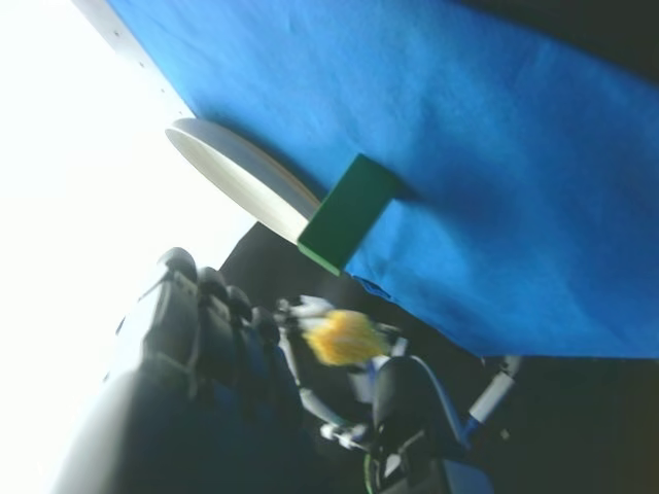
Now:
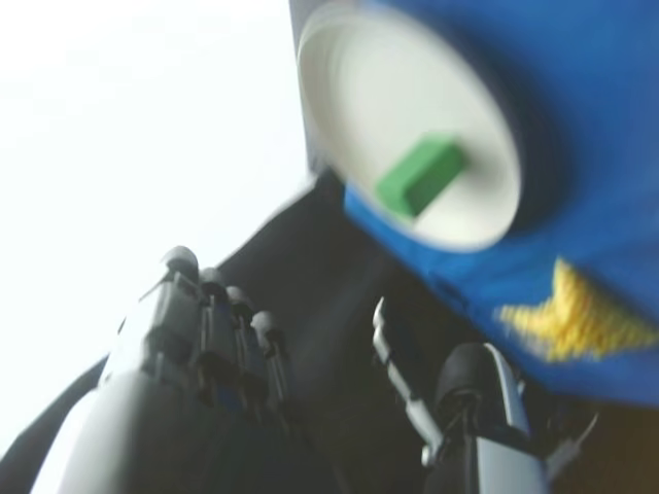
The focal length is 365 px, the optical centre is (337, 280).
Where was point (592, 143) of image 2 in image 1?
[324, 188]
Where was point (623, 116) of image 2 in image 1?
[319, 176]
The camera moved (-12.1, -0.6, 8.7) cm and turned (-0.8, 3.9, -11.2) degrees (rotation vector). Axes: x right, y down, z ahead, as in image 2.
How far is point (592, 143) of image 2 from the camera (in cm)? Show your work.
Same point in image 1: (324, 188)
Lens distortion: too large to triangulate
Depth ≈ 14.7 cm
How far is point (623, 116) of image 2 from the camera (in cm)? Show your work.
Same point in image 1: (319, 176)
Lens distortion: too large to triangulate
Depth ≈ 12.9 cm
